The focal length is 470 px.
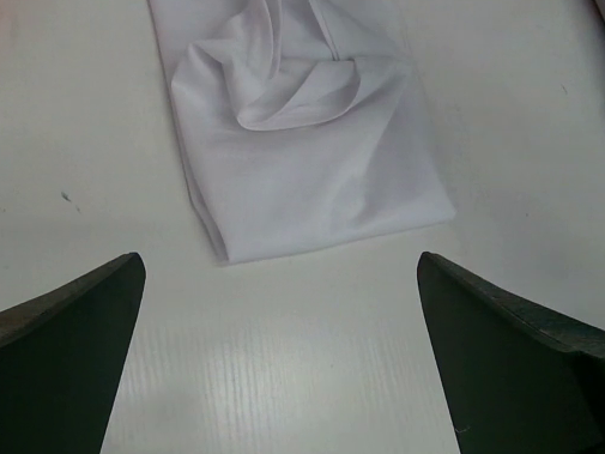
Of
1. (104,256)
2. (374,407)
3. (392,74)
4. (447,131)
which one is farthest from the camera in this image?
(447,131)

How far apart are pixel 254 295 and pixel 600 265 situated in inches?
13.67

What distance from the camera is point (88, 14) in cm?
31.6

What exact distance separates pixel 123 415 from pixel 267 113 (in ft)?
0.716

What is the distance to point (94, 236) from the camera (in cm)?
27.2

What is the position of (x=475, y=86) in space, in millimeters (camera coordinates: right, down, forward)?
(172, -140, 469)

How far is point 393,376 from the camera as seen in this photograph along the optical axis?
32.4 centimetres

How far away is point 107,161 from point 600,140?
52.0 cm

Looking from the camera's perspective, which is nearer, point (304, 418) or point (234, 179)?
point (304, 418)

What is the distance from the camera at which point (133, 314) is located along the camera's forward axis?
0.458 ft

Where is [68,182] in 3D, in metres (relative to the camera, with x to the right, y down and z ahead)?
(-0.141, -0.027, 0.275)

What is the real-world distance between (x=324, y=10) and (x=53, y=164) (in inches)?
9.17

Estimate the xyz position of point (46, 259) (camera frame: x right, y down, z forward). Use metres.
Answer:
(-0.144, 0.018, 0.258)

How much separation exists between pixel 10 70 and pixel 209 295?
0.189 metres

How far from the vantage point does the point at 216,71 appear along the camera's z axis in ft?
1.126

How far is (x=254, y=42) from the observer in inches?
14.09

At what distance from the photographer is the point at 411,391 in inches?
12.81

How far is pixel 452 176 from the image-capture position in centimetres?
41.1

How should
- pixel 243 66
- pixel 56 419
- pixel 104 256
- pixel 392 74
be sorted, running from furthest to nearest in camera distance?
pixel 392 74 → pixel 243 66 → pixel 104 256 → pixel 56 419

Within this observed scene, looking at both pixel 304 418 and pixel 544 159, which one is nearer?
pixel 304 418

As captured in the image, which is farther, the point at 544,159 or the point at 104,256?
the point at 544,159

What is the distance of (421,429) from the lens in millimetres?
319

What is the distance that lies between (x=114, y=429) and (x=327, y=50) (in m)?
0.303
